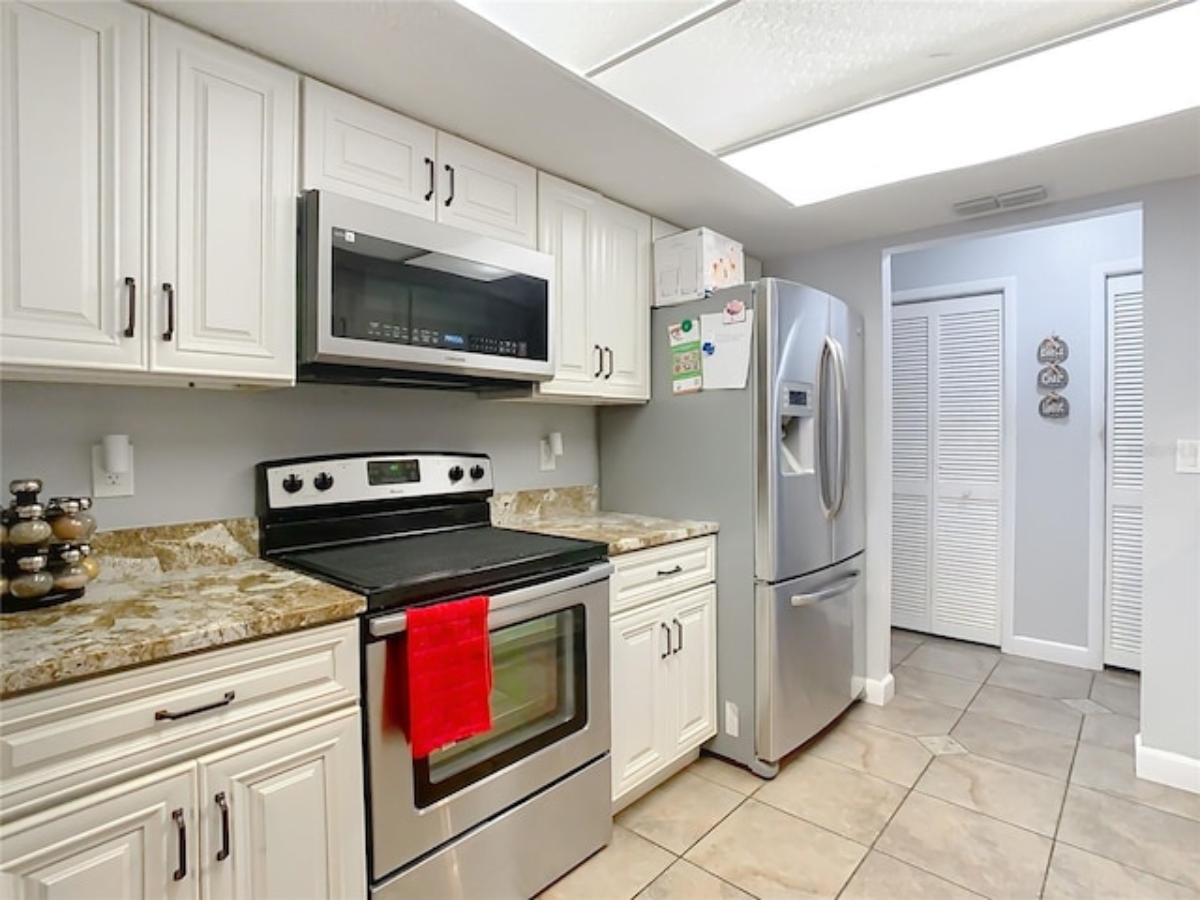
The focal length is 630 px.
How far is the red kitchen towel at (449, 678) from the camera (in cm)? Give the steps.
Edges: (447, 602), (451, 746)
Actual span ≈ 32.6 cm
Span in the image = √((451 - 447)² + (746 - 602)²) = 144 px
Depth = focal length × actual span / span in the image = 630 × 32.6 / 144 = 142.6 cm
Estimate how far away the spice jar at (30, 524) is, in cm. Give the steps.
Edges: (3, 532), (52, 532)
Actual span ≈ 9.5 cm
Span in the image = 52 - 3 = 49 px
Depth = focal length × actual span / span in the image = 630 × 9.5 / 49 = 122.1 cm
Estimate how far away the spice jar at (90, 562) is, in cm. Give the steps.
Edges: (83, 544), (95, 579)
Actual span ≈ 7.8 cm
Span in the image = √((95 - 83)² + (579 - 544)²) = 37 px
Depth = focal length × actual span / span in the image = 630 × 7.8 / 37 = 132.8 cm
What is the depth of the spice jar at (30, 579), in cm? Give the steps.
Edges: (8, 580), (54, 580)
Actual span ≈ 8.7 cm
Span in the image = 54 - 8 = 46 px
Depth = focal length × actual span / span in the image = 630 × 8.7 / 46 = 119.2 cm
